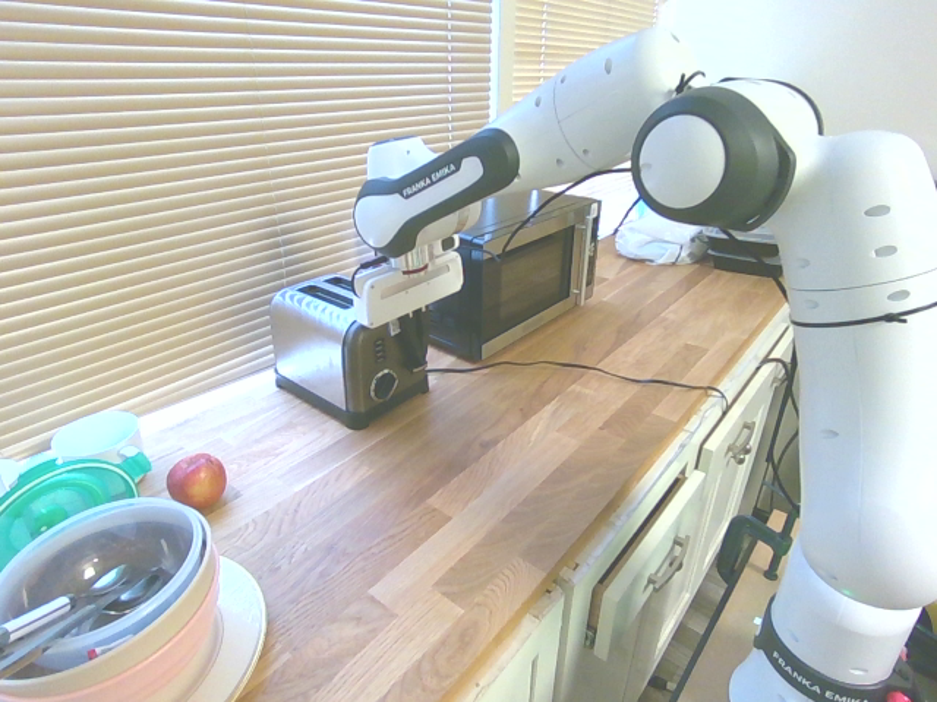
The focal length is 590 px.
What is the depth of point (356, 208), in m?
0.728
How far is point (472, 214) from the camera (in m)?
0.785
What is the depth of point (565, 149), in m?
0.580
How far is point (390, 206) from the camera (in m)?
0.694
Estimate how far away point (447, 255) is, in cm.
92.1
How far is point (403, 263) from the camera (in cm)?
86.0
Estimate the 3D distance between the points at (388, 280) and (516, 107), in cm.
34.3
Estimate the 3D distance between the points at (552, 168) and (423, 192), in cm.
14.8
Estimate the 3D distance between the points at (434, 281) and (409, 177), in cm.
27.7
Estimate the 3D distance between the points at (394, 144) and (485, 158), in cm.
23.6
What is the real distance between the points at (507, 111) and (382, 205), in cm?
18.4
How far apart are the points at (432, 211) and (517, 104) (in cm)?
14.4
